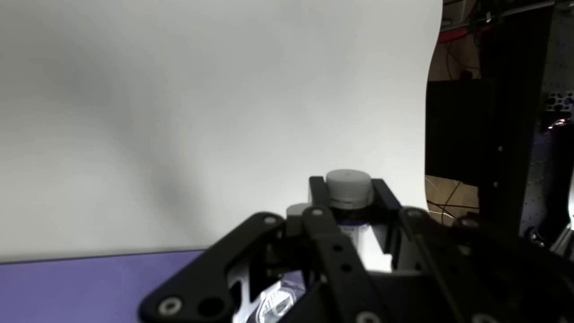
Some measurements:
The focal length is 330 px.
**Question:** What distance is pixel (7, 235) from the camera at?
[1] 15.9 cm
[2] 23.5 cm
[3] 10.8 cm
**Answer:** 1

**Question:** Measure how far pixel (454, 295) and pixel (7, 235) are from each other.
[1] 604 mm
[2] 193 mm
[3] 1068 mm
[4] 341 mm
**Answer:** 2

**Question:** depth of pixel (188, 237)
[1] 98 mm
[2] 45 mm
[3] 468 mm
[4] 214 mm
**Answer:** 4

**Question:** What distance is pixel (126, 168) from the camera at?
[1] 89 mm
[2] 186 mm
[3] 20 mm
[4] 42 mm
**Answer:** 2

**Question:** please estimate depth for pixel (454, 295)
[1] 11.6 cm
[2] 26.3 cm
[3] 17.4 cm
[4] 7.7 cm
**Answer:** 4

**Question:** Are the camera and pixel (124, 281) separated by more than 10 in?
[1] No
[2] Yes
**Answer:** 1

